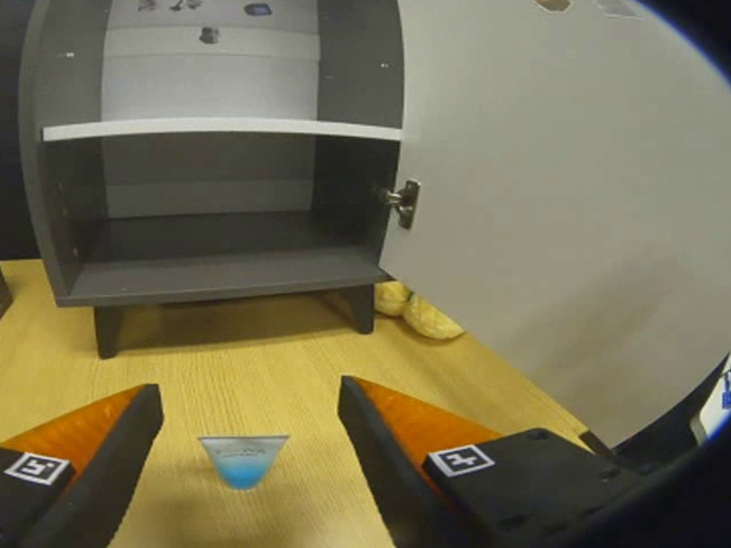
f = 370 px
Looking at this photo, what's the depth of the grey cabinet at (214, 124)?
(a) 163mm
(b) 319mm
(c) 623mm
b
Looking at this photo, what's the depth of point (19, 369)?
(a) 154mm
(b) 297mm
b
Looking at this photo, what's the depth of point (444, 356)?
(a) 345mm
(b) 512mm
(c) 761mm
b
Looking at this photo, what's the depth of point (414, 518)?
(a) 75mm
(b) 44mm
a
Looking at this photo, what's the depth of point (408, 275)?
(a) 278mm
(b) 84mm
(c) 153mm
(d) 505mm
d
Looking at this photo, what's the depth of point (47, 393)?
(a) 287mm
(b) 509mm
a
